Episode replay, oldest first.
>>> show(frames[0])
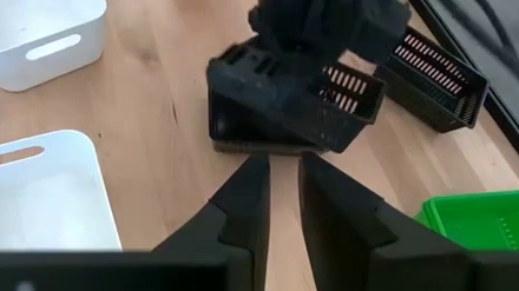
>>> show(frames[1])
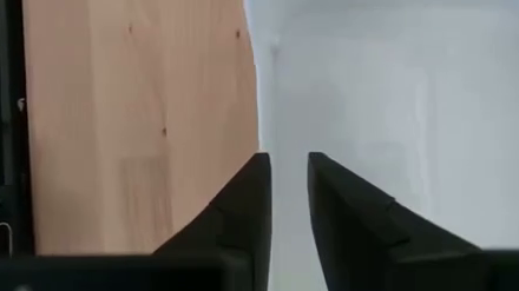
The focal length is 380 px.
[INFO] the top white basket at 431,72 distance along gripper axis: 103 mm
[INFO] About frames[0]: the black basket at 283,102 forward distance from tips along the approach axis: 163 mm
